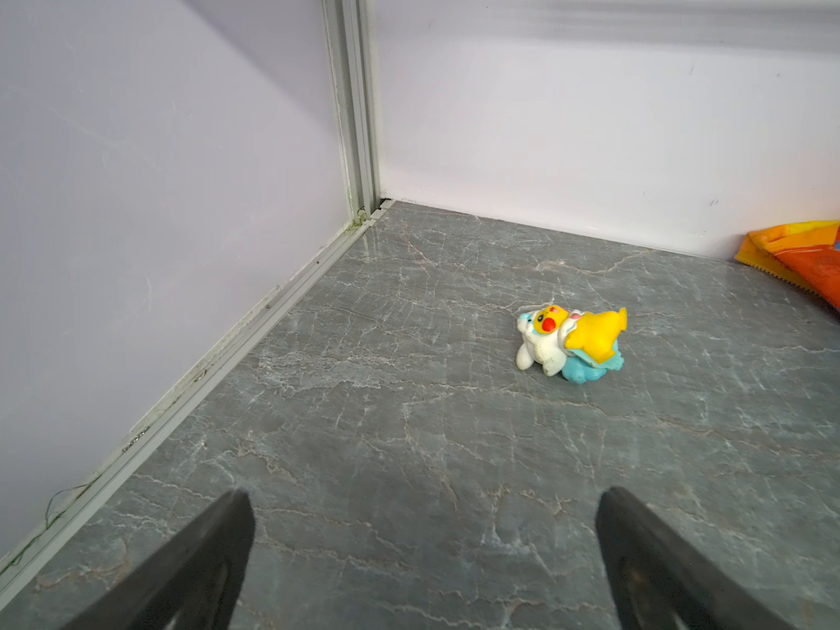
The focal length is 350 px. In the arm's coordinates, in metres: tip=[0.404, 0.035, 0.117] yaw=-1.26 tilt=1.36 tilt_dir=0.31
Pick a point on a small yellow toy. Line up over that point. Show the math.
Small yellow toy: pixel (570, 339)
Going straight down, the gripper lands at: (414, 624)
Offset right in the image ≈ 0.099 m
Offset up in the image ≈ 0.119 m
Image right, in the arm's axes = (cos(yaw), sin(yaw)) = (cos(-1.26), sin(-1.26)) = (0.306, -0.952)
Image up, in the arm's axes = (-sin(yaw), cos(yaw)) = (0.952, 0.306)
Move = offset right × image right + offset up × image up = 0.099 × (0.306, -0.952) + 0.119 × (0.952, 0.306) = (0.144, -0.058) m
Target = tip + move = (0.404, 0.035) + (0.144, -0.058) = (0.548, -0.023) m
Distance to move = √(0.144² + (-0.058)²) = 0.155 m
Lined up before moving (within 0.02 m)? 0.155 ≥ 0.02, so no
